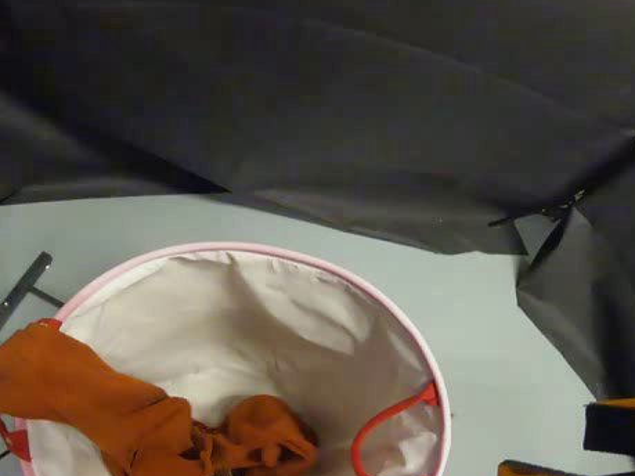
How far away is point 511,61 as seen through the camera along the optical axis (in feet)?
2.097

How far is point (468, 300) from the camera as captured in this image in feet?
3.588

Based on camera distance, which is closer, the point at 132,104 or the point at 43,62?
the point at 43,62

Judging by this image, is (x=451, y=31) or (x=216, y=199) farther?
(x=216, y=199)

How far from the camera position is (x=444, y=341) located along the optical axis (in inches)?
39.77

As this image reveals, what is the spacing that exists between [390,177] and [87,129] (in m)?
0.602

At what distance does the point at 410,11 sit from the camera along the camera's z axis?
0.554 metres

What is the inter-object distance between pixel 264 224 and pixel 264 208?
5.0 cm

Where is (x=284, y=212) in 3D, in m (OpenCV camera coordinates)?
(-0.077, -0.070, 1.056)

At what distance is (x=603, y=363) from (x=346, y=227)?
0.888m

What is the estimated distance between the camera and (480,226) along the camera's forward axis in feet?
3.885

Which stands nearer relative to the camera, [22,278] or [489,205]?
[22,278]

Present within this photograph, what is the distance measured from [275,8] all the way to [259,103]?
201mm

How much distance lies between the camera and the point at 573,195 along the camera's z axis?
103.8 centimetres

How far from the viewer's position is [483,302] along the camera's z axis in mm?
1107

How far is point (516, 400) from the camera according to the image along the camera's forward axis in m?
0.992

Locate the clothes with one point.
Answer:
(163,437)

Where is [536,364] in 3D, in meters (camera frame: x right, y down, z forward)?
(0.617, 0.354, 1.066)
